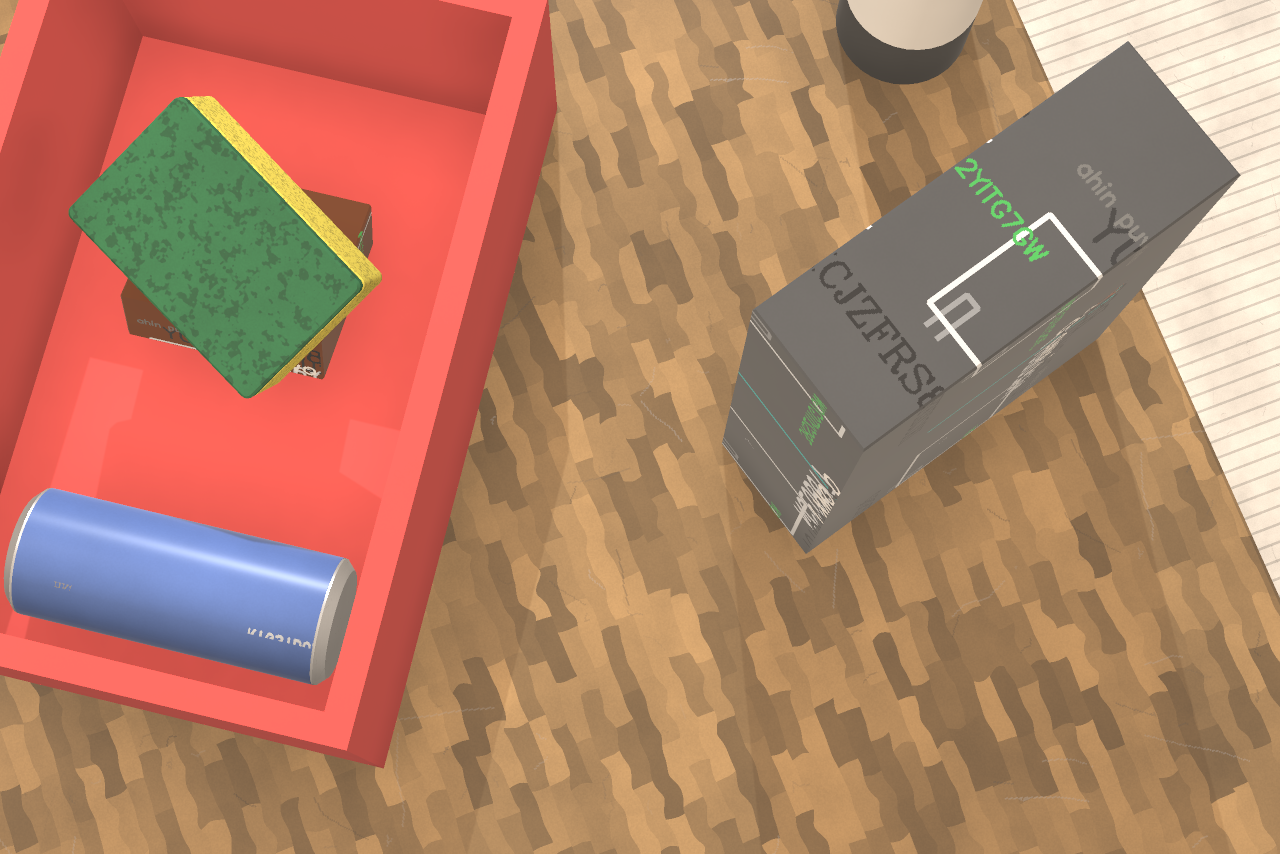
From the viewpoint of this photo, the box at [966, 294] is 0.688 m away.
From the viewpoint of this photo, the sponge at [224, 244] is 0.808 m away.
From the viewpoint of this photo, the can at [180, 585] is 0.826 m away.
From the viewpoint of this photo, the spot at [981, 150] is 0.699 m away.
From the viewpoint of this photo, the spot at [108, 123] is 0.913 m away.
